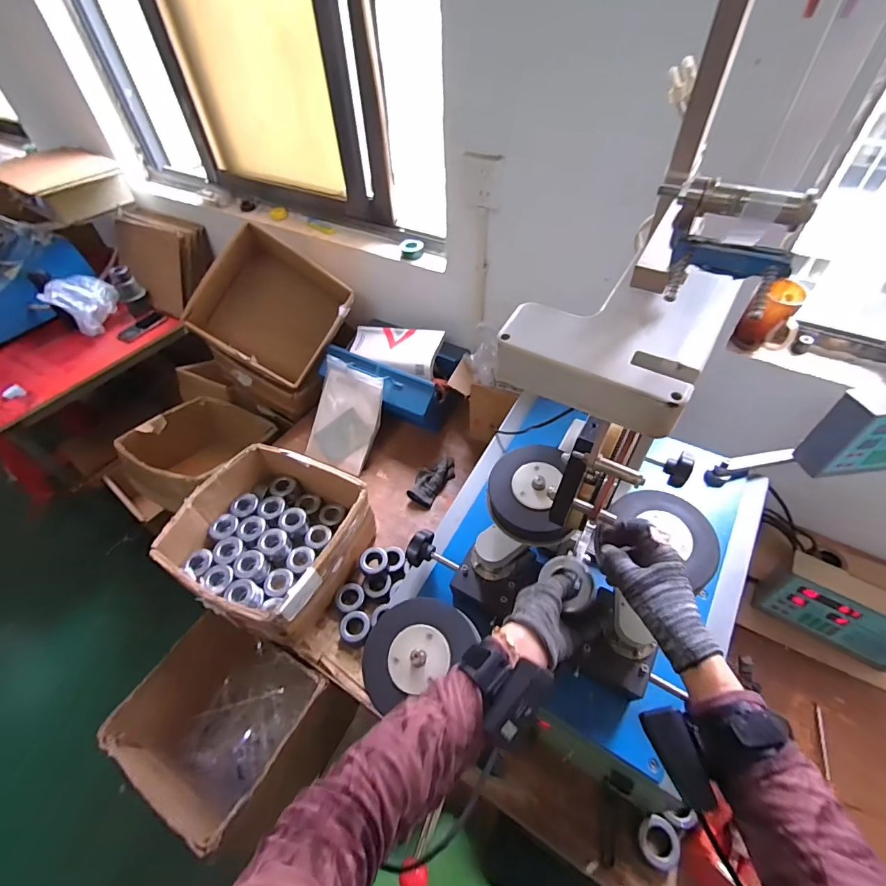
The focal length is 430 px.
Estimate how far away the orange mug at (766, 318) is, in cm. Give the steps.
Endpoints: (787, 278), (750, 352)
Actual span ≈ 15.6 cm
Span in pixels = √((787 − 750)² + (352 − 278)²) = 83 px
Distance = focal length × actual span ÷ span in pixels = 430 × 15.6 ÷ 83 = 80.8 cm
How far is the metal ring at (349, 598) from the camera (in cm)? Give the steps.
Endpoints: (348, 582), (348, 613)
Actual span ≈ 6.5 cm
Span in pixels = 613 − 582 = 31 px
Distance = focal length × actual span ÷ span in pixels = 430 × 6.5 ÷ 31 = 90.2 cm
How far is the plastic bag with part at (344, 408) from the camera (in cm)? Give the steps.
Endpoints: (357, 369), (335, 467)
Actual span ≈ 27.0 cm
Span in pixels = √((357 − 335)² + (467 − 369)²) = 100 px
Distance = focal length × actual span ÷ span in pixels = 430 × 27.0 ÷ 100 = 116.1 cm
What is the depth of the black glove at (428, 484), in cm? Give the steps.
Endpoints: (450, 457), (415, 504)
Actual span ≈ 15.2 cm
Span in pixels = √((450 − 415)² + (504 − 457)²) = 59 px
Distance = focal length × actual span ÷ span in pixels = 430 × 15.2 ÷ 59 = 110.8 cm
